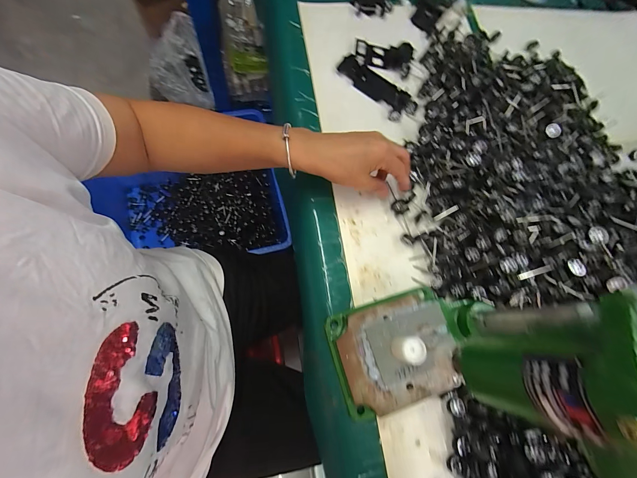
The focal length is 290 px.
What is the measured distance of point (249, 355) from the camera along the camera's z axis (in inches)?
23.66

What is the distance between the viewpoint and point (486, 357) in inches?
6.82

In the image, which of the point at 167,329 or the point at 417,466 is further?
the point at 417,466

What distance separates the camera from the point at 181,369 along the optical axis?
0.30m

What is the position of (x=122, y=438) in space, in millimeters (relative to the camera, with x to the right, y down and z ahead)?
(-138, 141, 203)

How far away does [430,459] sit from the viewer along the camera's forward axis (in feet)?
1.06

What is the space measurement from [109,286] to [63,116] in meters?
0.14

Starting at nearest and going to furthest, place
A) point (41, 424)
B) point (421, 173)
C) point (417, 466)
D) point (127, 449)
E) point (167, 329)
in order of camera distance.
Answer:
1. point (41, 424)
2. point (127, 449)
3. point (167, 329)
4. point (417, 466)
5. point (421, 173)

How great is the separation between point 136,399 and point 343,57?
1.665 ft

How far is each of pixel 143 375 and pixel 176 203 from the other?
3.393 ft

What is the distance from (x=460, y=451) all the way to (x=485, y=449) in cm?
2.7

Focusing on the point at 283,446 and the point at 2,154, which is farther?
the point at 283,446

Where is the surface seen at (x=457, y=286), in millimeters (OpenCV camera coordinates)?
(175, 60, 363)

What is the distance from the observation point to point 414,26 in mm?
504

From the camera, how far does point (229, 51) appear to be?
2.672 ft

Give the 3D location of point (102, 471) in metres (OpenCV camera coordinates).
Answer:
(-0.140, 0.151, 0.186)

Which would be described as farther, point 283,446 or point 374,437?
point 283,446

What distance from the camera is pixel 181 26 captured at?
1.07 meters

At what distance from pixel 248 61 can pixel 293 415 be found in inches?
35.10

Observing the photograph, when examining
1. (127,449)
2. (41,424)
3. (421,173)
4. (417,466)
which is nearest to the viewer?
(41,424)

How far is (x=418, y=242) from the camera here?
1.272ft

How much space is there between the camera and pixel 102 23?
54.09 inches

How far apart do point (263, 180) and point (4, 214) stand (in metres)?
0.99
